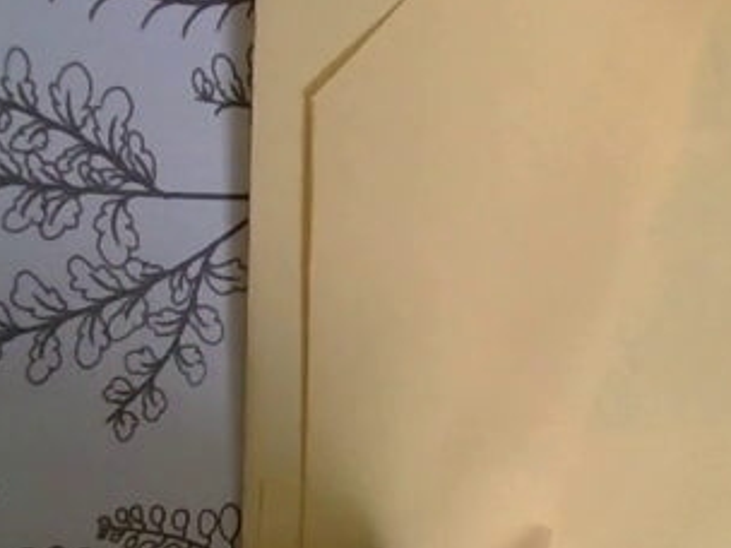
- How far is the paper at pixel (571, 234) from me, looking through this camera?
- 4.2 inches
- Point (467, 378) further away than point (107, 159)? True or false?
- true
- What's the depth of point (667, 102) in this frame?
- 4.5 inches
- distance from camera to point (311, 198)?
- 3.4 inches
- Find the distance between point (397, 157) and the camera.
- 3.6 inches
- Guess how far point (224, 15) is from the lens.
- 3.2 inches
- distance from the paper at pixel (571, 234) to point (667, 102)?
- 0.9 inches
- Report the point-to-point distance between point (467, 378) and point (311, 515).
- 0.9 inches
